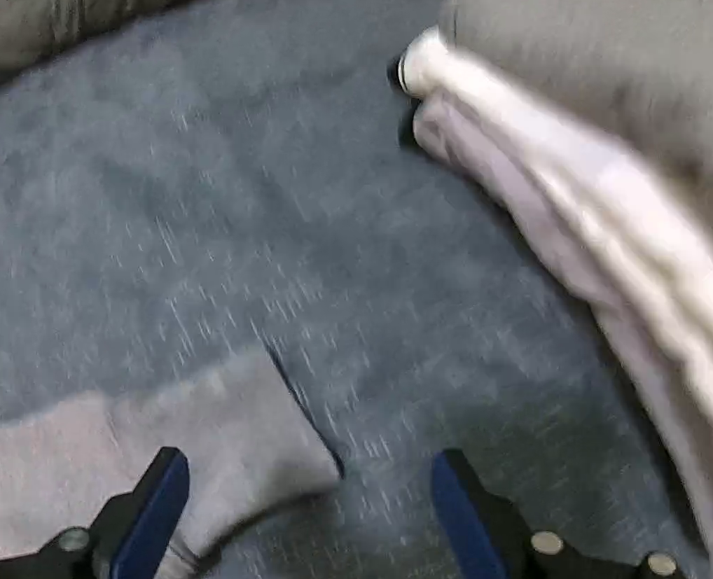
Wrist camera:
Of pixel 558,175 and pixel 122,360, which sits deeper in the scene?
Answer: pixel 122,360
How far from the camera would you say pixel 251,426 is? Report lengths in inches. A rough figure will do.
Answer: 7 in
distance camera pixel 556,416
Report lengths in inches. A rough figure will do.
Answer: 7 in
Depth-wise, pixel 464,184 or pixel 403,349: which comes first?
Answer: pixel 403,349
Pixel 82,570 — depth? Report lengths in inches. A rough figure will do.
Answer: 2 in
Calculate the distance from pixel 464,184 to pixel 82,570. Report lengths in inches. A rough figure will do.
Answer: 11 in
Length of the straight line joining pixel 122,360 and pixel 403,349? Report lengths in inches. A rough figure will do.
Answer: 6 in
